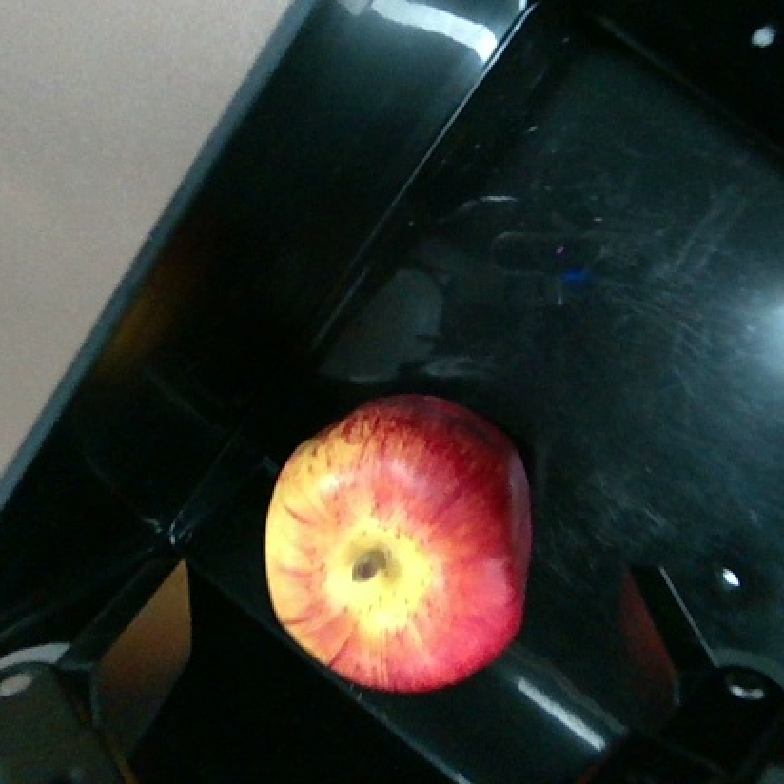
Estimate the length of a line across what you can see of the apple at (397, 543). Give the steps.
True span ≈ 7.0 cm
Endpoints: (397, 396), (397, 691)
Span in the image = 691 - 396 = 295 px
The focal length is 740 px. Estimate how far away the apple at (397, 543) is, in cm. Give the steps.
Distance from the camera = focal length × true span / span in the image = 740 × 7.0 / 295 = 17.6 cm
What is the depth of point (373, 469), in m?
0.169
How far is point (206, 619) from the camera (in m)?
0.240
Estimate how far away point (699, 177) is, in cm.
21.1
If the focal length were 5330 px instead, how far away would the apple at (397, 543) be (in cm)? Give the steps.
Distance from the camera = focal length × true span / span in the image = 5330 × 7.0 / 295 = 126.5 cm
